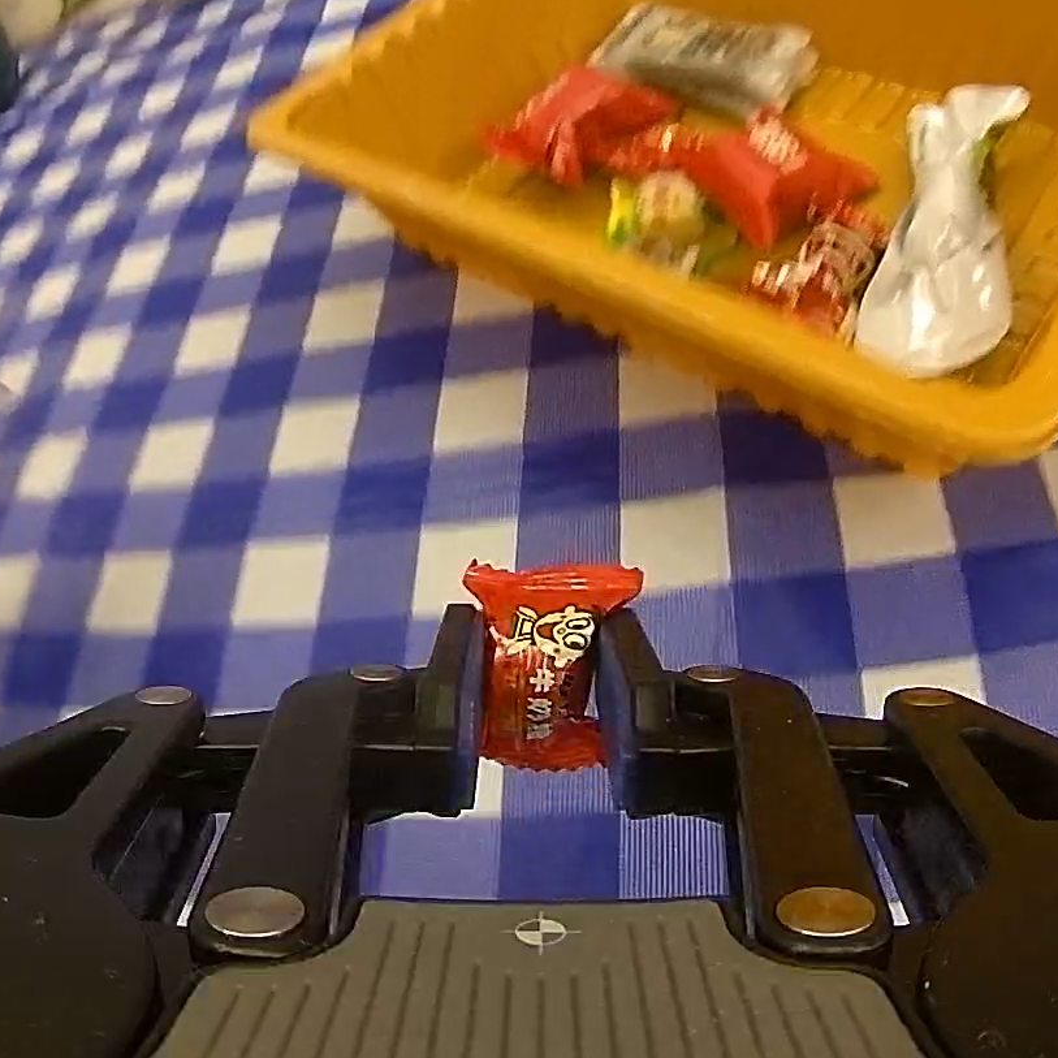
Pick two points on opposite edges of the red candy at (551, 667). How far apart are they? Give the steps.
Actual size ≈ 3.0 cm
Opposite edges: (550, 771), (552, 566)
Apparent size = sqrt((552 - 550)^2 + (771 - 566)^2) = 205 px
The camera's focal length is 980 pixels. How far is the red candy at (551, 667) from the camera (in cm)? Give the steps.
Depth = focal length * actual size / apparent size = 980 * 3.0 / 205 = 14.3 cm
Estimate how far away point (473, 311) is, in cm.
32.7
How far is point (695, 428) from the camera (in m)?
0.269
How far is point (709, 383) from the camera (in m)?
0.277
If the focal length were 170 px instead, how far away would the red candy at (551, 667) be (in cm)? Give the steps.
Depth = focal length * actual size / apparent size = 170 * 3.0 / 205 = 2.5 cm
